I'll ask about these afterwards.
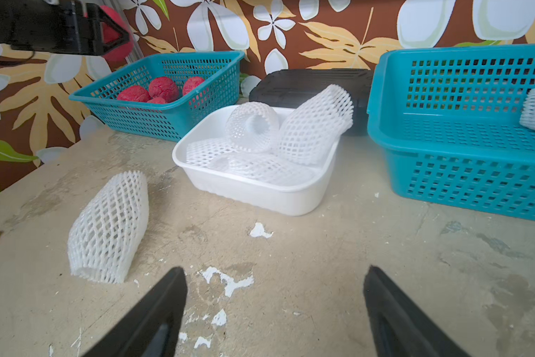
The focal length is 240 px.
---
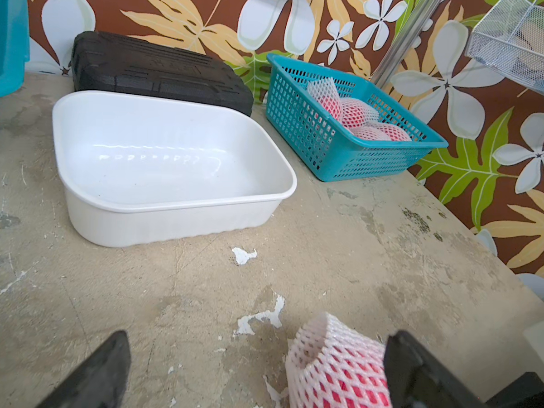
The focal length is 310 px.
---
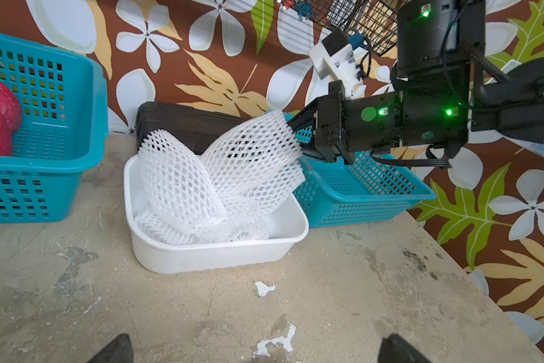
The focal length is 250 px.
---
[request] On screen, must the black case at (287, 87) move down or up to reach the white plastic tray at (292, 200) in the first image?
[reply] down
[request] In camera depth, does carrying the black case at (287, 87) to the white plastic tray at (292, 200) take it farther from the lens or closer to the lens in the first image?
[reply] closer
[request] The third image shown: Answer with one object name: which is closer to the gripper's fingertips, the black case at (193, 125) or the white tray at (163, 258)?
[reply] the white tray
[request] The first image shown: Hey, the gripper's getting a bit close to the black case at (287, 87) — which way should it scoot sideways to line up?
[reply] right
